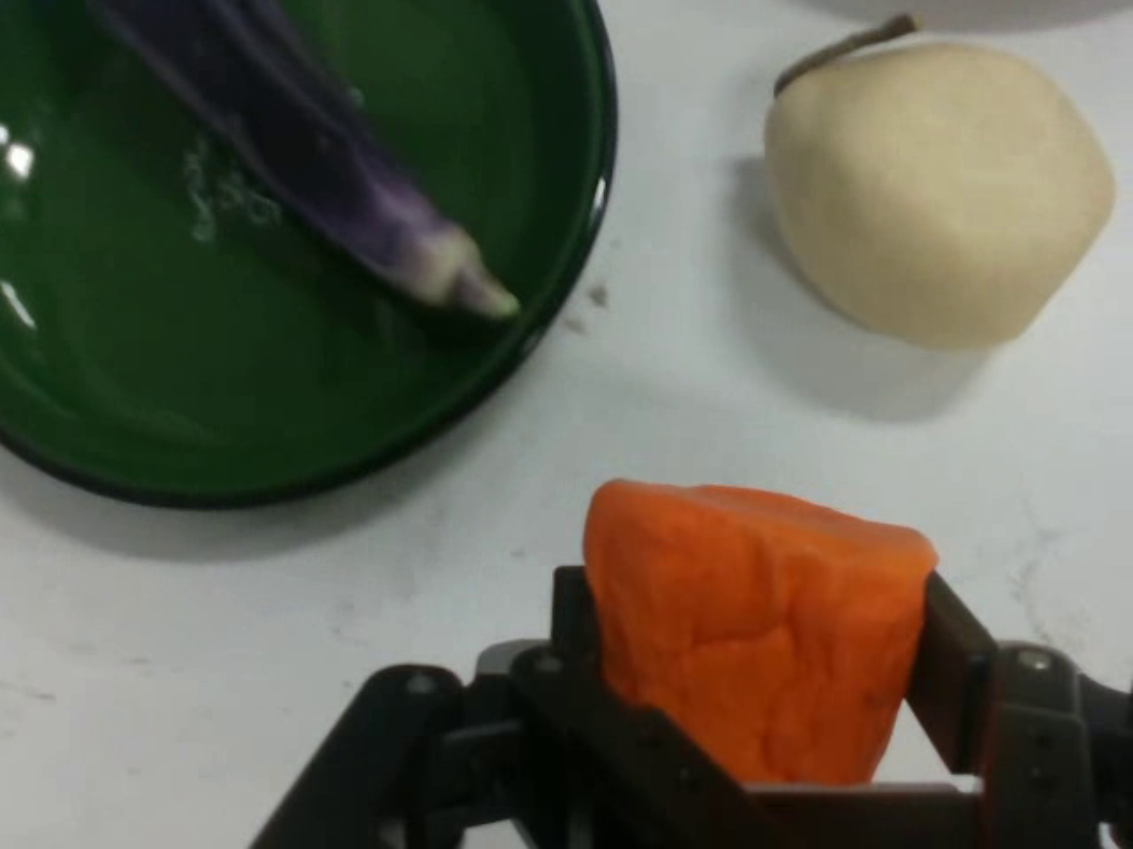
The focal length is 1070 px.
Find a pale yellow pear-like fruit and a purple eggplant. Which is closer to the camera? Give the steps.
Pale yellow pear-like fruit: at (937, 184), depth ≈ 26.1 cm
Purple eggplant: at (328, 151), depth ≈ 30.7 cm
Depths: 26.1 < 30.7
Closer: pale yellow pear-like fruit
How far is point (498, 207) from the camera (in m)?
0.328
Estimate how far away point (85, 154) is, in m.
0.355
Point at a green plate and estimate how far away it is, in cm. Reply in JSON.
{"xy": [160, 381], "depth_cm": 33.3}
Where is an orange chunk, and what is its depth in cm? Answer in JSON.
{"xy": [760, 628], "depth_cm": 15.9}
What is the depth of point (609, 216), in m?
0.332
